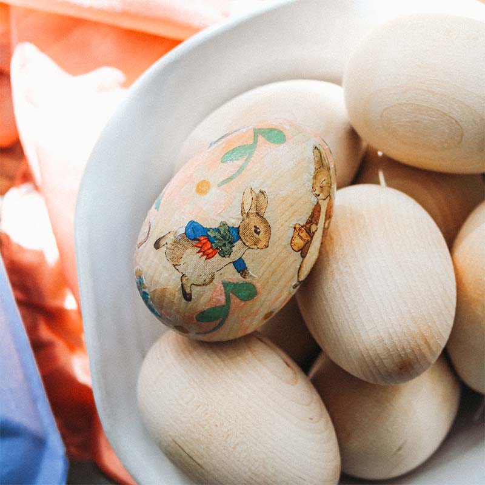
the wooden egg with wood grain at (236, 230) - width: 1.6 inches
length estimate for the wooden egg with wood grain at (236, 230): 2.4 inches
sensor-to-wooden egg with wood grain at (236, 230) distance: 8.6 inches
